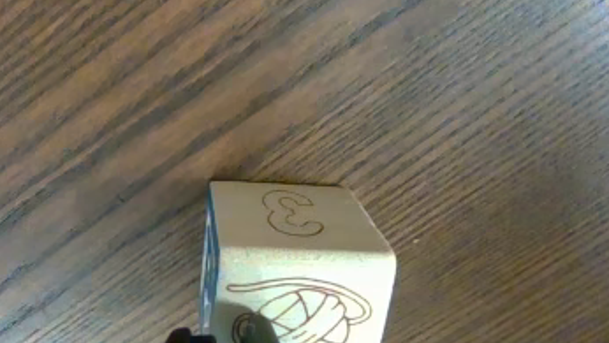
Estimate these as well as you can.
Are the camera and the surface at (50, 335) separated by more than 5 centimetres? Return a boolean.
true
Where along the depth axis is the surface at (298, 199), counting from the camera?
approx. 11.6 centimetres
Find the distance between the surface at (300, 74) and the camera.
approx. 11.5 centimetres
